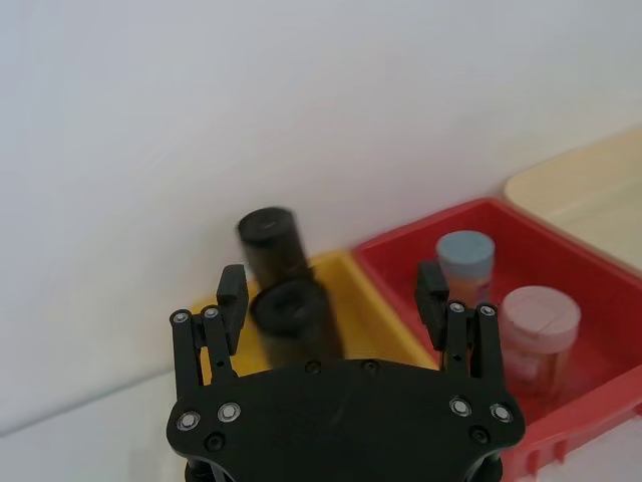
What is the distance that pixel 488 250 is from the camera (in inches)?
14.13

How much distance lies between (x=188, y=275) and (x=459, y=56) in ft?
1.115

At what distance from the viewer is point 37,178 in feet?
1.021

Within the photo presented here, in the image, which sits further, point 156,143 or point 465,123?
point 465,123

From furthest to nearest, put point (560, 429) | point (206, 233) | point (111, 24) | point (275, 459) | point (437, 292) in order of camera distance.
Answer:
point (206, 233)
point (111, 24)
point (560, 429)
point (437, 292)
point (275, 459)

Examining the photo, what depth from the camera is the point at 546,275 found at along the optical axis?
0.410 meters

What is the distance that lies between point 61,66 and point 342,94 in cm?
22.1

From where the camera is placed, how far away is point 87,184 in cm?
32.6

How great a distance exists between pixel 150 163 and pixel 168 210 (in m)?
0.045

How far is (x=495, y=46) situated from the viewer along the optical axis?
0.385m

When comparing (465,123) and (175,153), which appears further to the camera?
(465,123)

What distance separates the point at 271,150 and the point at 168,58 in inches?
4.32

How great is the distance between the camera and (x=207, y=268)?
0.395 m

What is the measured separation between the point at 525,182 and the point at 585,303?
0.160 meters

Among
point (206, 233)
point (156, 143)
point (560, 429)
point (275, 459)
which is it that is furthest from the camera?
point (206, 233)

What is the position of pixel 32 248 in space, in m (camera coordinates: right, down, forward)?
(-0.247, 0.002, 0.334)

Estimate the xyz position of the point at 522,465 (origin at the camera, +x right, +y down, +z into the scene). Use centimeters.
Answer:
(13.5, 14.8, 26.4)

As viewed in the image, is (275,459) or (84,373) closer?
(275,459)

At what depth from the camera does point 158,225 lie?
0.361 metres

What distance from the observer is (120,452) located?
35.7cm

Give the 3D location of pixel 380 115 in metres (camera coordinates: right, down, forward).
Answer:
(0.057, -0.125, 0.381)

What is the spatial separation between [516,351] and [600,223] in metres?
0.296

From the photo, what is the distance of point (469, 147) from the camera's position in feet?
1.413
